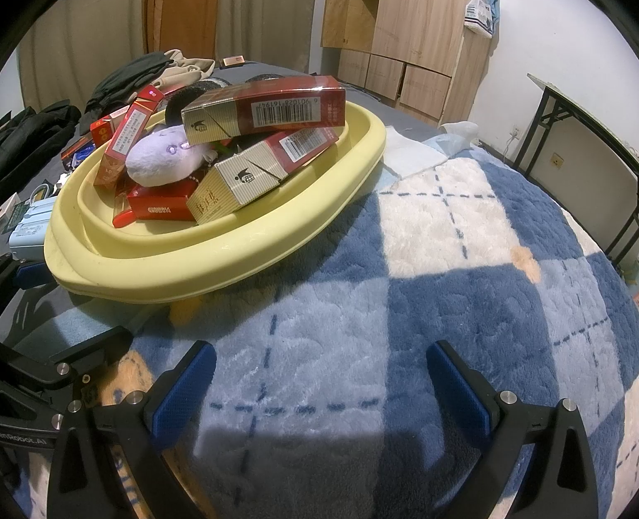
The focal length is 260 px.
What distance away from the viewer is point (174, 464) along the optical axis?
74mm

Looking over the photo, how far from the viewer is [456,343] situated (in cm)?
11.7

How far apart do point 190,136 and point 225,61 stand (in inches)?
23.10

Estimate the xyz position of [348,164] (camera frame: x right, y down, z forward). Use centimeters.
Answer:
(1.8, -5.7, 15.0)

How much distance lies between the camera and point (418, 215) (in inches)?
6.87

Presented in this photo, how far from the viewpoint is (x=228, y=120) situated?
146 millimetres

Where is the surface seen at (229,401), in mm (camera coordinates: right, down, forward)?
(-39, 61, 96)

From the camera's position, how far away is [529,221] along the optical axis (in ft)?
0.568

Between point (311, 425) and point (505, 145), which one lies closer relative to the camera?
point (311, 425)

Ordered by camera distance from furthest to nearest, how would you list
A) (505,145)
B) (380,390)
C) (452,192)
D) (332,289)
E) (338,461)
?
(505,145) → (452,192) → (332,289) → (380,390) → (338,461)

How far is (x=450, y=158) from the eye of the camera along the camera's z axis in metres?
0.226

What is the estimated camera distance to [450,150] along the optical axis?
235 mm

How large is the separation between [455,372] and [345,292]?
0.069 meters

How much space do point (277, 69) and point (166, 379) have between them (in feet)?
2.200

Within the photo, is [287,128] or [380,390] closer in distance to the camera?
[380,390]

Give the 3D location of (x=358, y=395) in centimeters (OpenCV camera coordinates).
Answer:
(1.7, 5.9, 10.3)

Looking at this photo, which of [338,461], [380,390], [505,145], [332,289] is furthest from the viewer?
[505,145]

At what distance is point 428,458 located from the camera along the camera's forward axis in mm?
82

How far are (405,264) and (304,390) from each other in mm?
91

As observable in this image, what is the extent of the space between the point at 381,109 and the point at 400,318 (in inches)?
12.73

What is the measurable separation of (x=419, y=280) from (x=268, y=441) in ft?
0.376

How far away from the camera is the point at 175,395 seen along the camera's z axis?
68mm

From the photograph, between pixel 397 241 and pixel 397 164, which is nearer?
pixel 397 241
